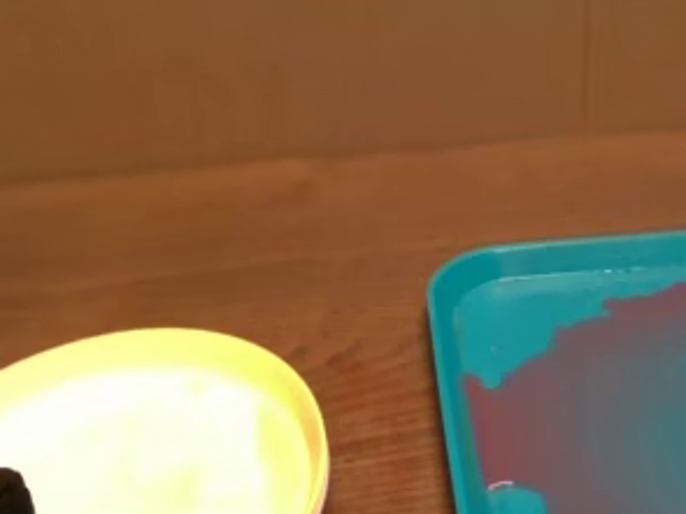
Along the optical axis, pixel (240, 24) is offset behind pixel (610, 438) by 26.0 centimetres.
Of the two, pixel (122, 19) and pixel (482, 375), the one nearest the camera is pixel (482, 375).
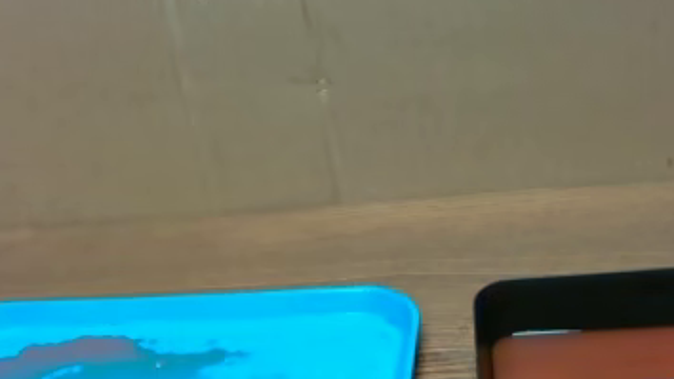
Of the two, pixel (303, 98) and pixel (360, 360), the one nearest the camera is pixel (360, 360).
